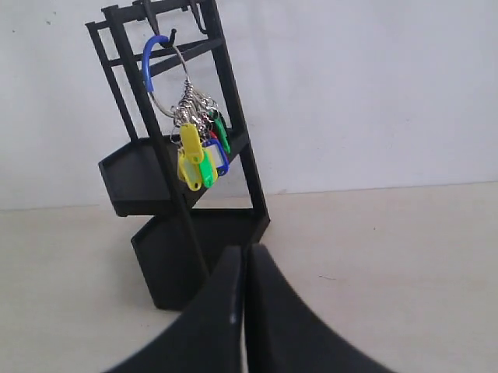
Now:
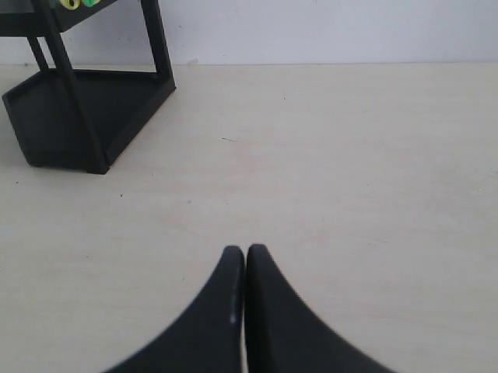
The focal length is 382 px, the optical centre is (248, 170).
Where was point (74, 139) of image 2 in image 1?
[191, 282]
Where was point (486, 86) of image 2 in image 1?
out of view
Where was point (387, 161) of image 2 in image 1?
[491, 301]
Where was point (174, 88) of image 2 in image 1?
[269, 221]
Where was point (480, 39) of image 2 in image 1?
out of view
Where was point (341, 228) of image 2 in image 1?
out of view
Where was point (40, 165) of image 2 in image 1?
[165, 308]
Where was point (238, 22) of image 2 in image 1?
[322, 159]
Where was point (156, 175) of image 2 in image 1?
hidden
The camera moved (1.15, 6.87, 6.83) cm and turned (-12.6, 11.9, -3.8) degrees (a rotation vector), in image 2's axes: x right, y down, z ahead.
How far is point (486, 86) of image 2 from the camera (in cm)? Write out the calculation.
Match in image 1: out of view, so can't triangulate
Depth ≈ 54.7 cm
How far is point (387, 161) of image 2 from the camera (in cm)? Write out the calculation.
Match in image 1: (491, 301)
Lens distortion: small
Without the rotation = (491, 301) rotated by (12.6, -11.9, 3.8) degrees = (378, 215)
Parallax in y = 215 − 161 = 54 px
Pixels from centre = 215 − 170 = 45 px
Depth = (focal length × move down − pixels from centre × move ahead) ÷ parallax = (382 × 6.87 − 45 × 6.83) ÷ 54 = (2624.34 − 307.35) ÷ 54 = 2316.99 ÷ 54 = 42.9 cm
